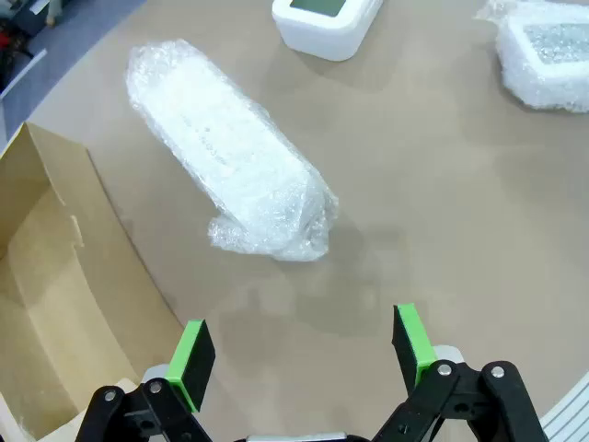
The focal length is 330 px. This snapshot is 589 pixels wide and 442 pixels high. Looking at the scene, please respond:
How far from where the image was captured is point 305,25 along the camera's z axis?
0.222 m

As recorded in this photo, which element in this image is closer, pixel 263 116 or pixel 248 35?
pixel 263 116

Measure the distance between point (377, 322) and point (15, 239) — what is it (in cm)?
40.6

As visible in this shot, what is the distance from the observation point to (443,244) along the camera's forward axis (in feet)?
0.768

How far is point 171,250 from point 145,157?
0.299ft

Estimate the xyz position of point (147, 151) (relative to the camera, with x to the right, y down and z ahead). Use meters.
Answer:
(-0.137, -0.068, 0.280)

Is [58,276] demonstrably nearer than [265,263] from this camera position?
No

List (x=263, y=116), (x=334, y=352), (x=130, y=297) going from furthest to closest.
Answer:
(x=334, y=352), (x=130, y=297), (x=263, y=116)

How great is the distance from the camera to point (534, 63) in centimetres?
18.4

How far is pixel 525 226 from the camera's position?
224mm

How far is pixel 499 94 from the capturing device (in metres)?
0.237

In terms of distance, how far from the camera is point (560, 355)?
8.13 inches

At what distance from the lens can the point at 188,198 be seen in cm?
26.9

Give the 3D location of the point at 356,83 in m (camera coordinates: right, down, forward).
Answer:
(0.049, -0.118, 0.257)

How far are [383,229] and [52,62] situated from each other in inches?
91.51

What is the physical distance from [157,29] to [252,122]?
0.228m

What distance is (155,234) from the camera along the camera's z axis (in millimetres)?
270

